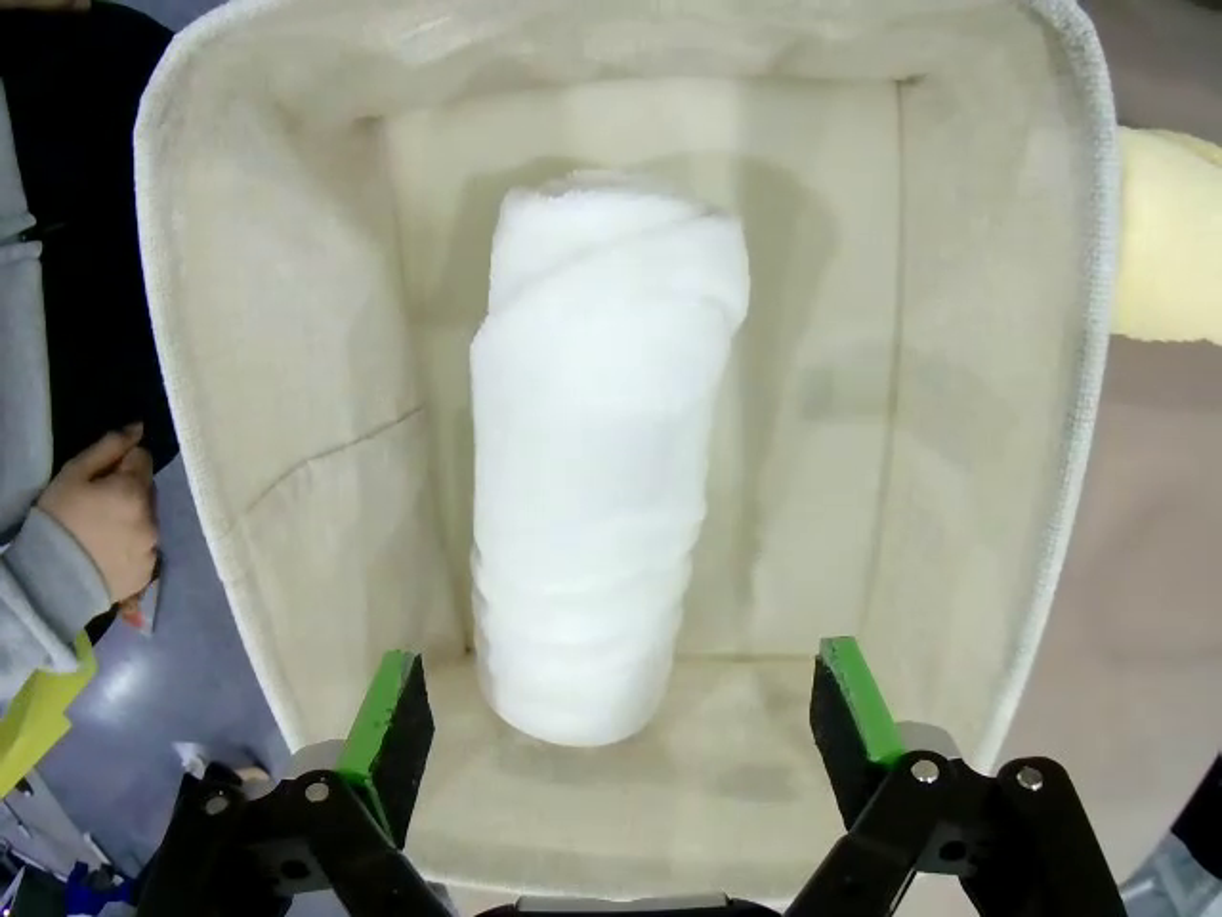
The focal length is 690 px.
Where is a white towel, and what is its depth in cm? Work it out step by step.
Position in the image: (602, 459)
Endpoints: (474, 440), (705, 487)
Size in pixels = sqrt((705 - 474)^2 + (487 - 440)^2) = 236 px
True size: about 7.8 cm
Distance from the camera = focal length * true size / size in pixels = 690 * 7.8 / 236 = 22.8 cm
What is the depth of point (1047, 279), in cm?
13.9
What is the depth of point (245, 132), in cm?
16.0
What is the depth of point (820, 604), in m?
0.309
